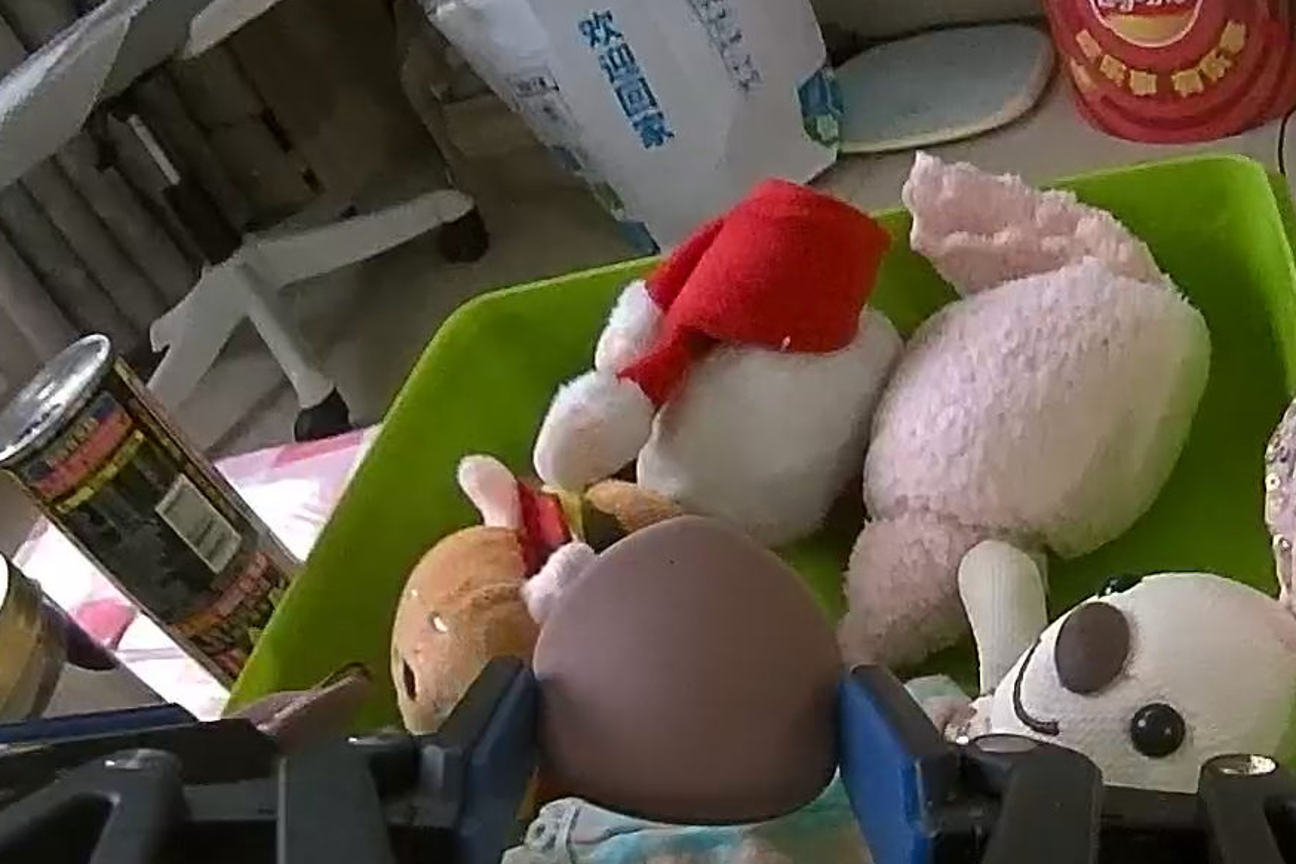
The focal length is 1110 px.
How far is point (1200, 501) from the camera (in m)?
0.241
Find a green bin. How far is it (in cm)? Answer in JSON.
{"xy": [1219, 221], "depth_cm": 25.1}
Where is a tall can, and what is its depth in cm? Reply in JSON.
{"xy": [82, 436], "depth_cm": 28.3}
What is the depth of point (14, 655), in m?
0.252
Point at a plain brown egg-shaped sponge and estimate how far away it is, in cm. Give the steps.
Position in the image: (691, 670)
Edge pixels: (536, 670), (842, 670)
Apparent size = 842 - 536 = 306 px
Actual size: about 3.8 cm
Distance from the camera = focal length * actual size / apparent size = 1110 * 3.8 / 306 = 13.8 cm
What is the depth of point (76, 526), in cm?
29.3
